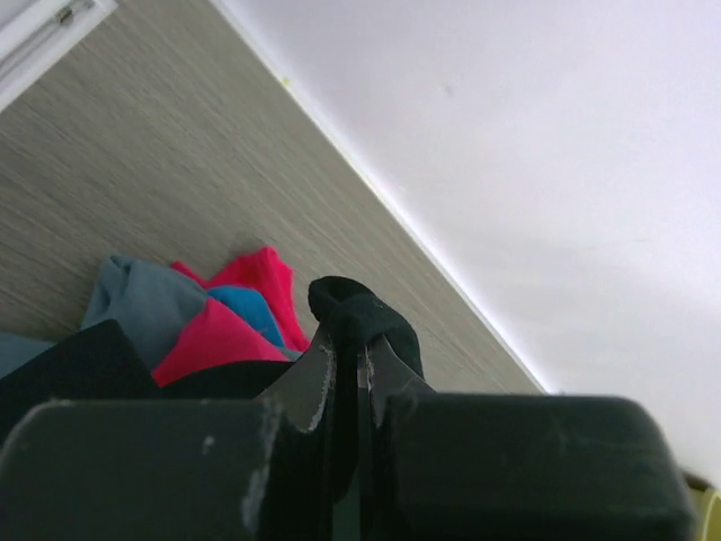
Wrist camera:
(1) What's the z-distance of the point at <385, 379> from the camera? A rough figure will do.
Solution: Around 4 inches.
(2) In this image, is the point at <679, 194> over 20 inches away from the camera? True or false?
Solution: false
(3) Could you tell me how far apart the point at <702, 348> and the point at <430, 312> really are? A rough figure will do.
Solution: Best guess: 10 inches.
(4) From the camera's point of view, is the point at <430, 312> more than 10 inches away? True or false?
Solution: true
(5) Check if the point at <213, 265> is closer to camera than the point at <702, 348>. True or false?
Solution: true
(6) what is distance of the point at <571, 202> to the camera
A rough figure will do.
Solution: The camera is 12 inches from the point at <571, 202>.
